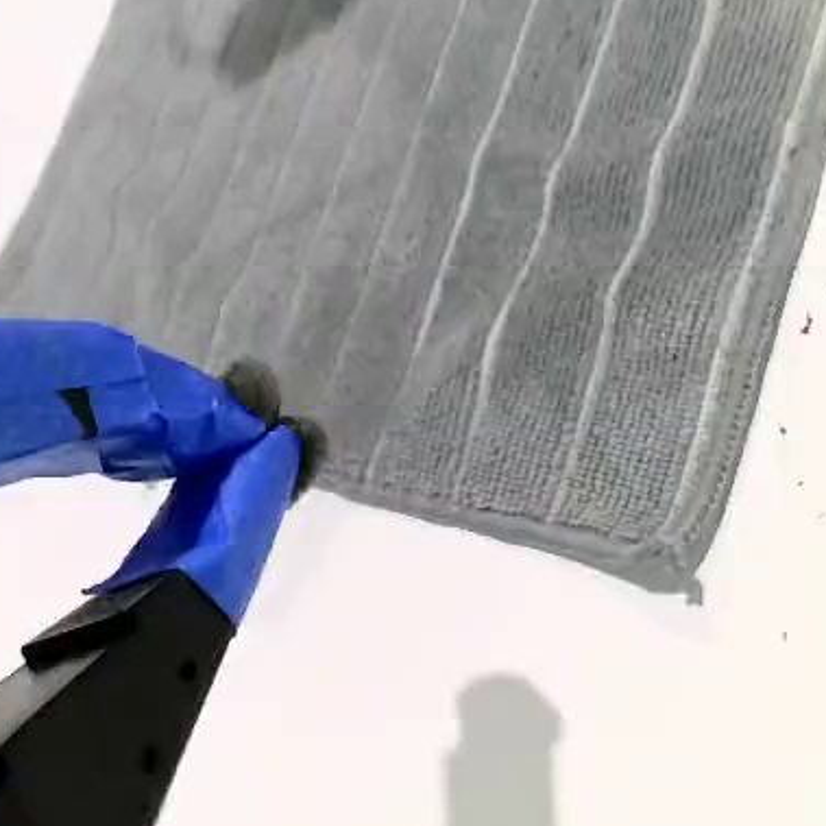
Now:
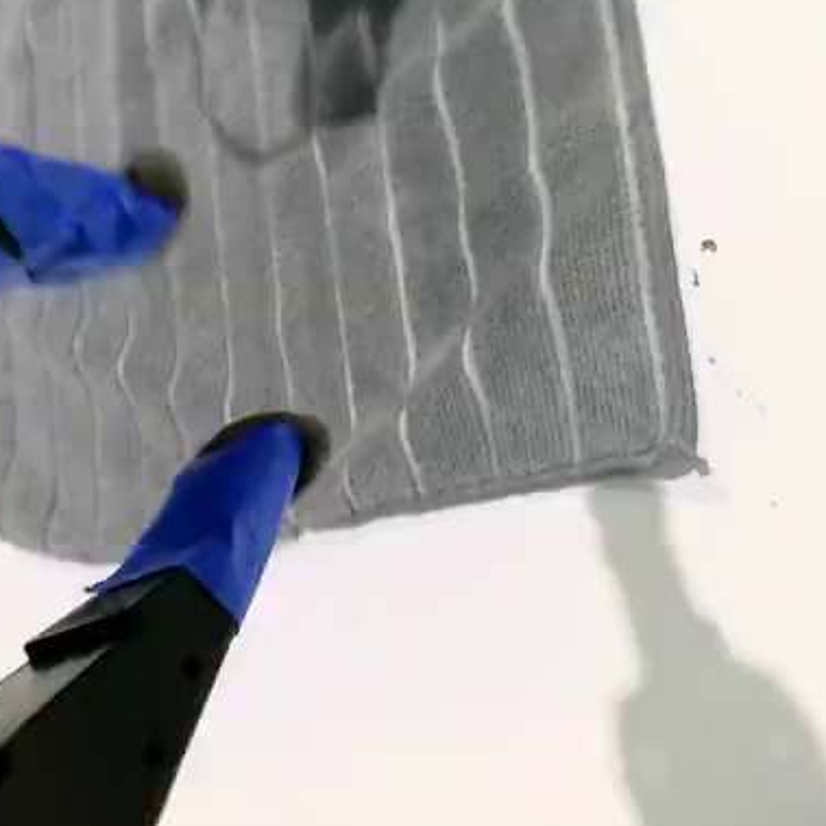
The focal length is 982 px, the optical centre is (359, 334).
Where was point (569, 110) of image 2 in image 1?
[731, 104]
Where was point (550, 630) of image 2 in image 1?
[430, 700]
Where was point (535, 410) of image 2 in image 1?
[529, 438]
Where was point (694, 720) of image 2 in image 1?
out of view
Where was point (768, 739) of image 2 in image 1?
out of view
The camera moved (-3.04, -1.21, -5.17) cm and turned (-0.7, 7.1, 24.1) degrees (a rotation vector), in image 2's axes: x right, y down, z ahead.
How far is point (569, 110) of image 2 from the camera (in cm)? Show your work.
Same point in image 1: (731, 104)
Lens distortion: small
With the camera's turn undone = (731, 104) rotated by (0.7, -7.1, -24.1) degrees = (479, -5)
Shift in y = -5 - 110 = -115 px
Pixels from centre = -5 - 334 = -339 px
Depth = (focal length * move down - pixels from centre * move ahead) / shift = (982 * (-1.21) - (-339) * (-5.17)) / (-115) = (-1188.22 - 1752.63) / (-115) = -2940.85 / (-115) = 25.6 cm
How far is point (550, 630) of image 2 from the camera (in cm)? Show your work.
Same point in image 1: (430, 700)
Lens distortion: small
With the camera's turn undone = (430, 700) rotated by (0.7, -7.1, -24.1) degrees = (450, 648)
Shift in x = 450 - 550 = -100 px
Pixels from centre = 450 - 359 = 91 px
Depth = (focal length * move right - pixels from centre * move ahead) / shift = (982 * (-3.04) - 91 * (-5.17)) / (-100) = (-2985.28 - (-470.47)) / (-100) = -2514.81 / (-100) = 25.1 cm
